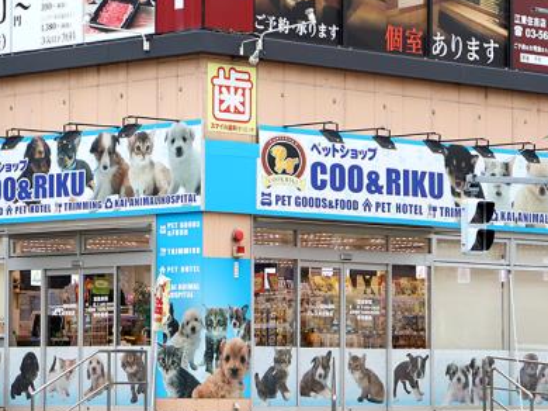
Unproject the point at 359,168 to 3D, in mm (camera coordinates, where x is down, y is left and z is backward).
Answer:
(-628, -1434, -28770)

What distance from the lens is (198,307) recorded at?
87.8 ft

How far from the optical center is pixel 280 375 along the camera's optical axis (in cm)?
2804

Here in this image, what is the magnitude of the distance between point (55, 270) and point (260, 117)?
466cm

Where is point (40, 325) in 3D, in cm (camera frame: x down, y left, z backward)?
(208, 405, -2926)

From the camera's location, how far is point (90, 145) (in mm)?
28205

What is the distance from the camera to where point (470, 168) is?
3041 cm

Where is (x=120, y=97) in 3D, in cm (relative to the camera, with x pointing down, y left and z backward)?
(-178, 255, -2810)

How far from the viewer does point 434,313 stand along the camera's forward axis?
30.2m

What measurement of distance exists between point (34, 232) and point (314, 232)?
485 centimetres

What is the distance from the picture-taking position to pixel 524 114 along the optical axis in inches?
1242

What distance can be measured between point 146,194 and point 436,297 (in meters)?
6.01

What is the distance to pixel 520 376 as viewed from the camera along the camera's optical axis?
3093cm

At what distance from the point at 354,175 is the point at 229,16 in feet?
11.8

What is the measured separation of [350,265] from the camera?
29.3 meters

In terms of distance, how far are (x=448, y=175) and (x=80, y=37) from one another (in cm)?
693

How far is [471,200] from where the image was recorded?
83.1ft

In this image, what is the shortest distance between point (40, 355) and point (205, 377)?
12.2 ft
